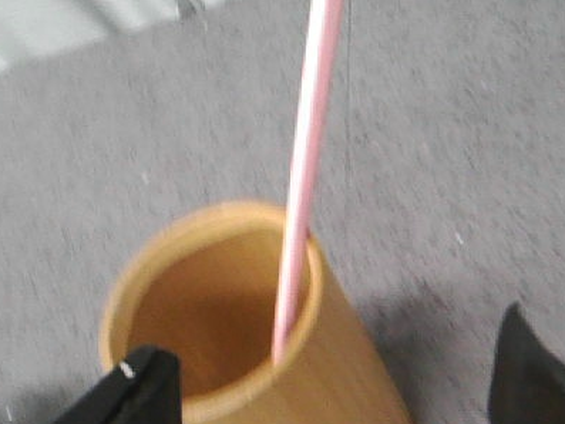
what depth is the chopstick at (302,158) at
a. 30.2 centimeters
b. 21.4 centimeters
b
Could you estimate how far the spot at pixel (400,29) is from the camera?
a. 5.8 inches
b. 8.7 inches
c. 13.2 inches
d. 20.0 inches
d
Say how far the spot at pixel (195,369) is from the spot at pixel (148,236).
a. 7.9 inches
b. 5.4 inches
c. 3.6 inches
a
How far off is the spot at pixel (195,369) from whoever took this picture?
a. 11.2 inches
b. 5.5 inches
a
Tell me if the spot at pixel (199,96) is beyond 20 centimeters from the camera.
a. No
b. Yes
b
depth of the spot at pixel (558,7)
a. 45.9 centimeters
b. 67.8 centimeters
a
